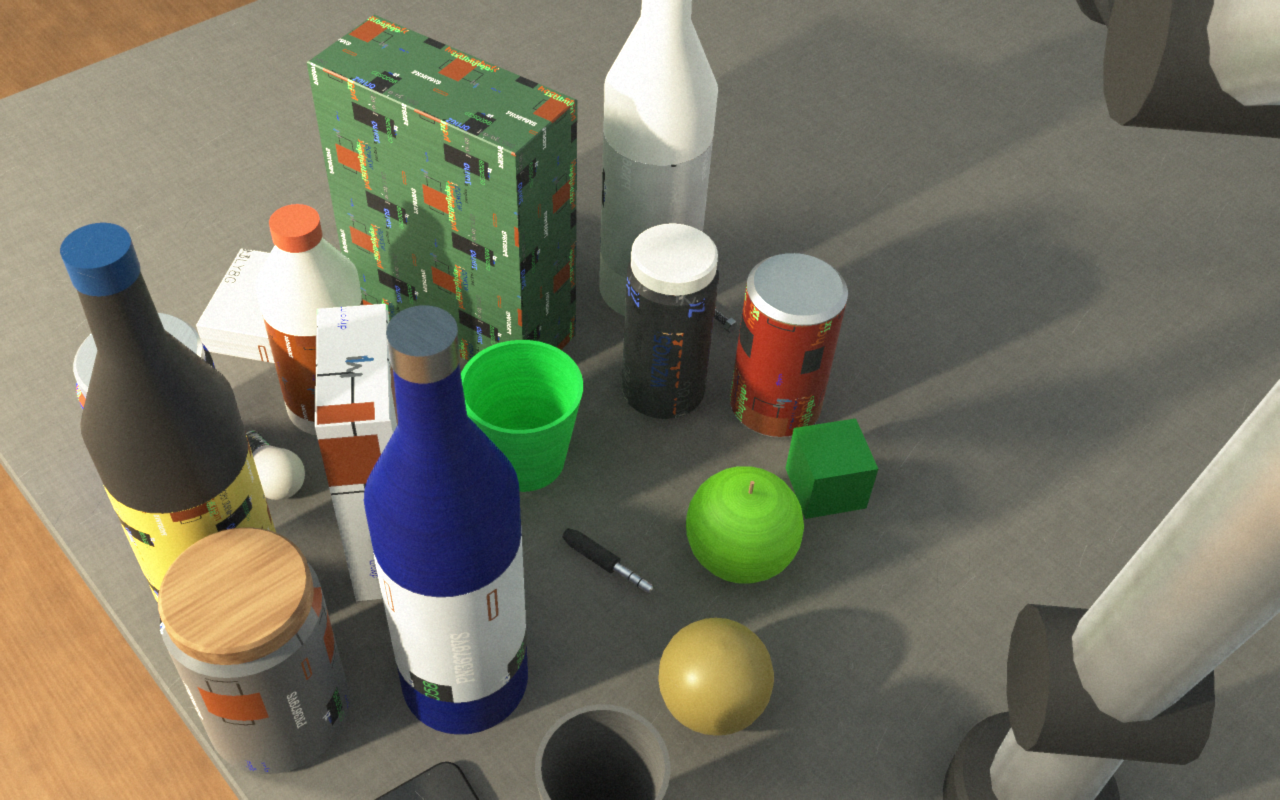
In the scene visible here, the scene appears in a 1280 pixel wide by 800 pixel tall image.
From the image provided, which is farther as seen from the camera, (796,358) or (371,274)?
(371,274)

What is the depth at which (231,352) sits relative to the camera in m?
0.925

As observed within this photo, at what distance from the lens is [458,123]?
0.774m

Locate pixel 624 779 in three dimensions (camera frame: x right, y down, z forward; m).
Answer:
(-0.008, 0.201, 0.677)

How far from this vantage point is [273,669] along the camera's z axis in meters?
0.640

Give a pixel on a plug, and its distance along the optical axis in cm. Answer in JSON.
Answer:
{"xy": [603, 558], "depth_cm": 81.5}

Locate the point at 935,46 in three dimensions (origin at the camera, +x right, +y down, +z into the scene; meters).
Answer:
(0.284, -0.340, 1.226)

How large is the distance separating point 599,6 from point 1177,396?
0.654 m

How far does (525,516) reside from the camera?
2.780 ft

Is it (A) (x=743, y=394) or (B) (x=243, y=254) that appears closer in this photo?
(A) (x=743, y=394)

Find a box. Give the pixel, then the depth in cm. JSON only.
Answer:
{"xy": [354, 423], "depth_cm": 67.1}

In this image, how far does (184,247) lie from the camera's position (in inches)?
39.38

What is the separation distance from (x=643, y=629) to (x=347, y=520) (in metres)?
0.196

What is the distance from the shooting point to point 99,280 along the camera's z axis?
0.562m

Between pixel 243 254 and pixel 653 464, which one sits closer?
pixel 653 464

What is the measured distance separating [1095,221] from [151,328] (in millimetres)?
779

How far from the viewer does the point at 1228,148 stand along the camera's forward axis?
44.94 inches

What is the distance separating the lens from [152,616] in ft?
2.580

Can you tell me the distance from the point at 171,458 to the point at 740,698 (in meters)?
0.328
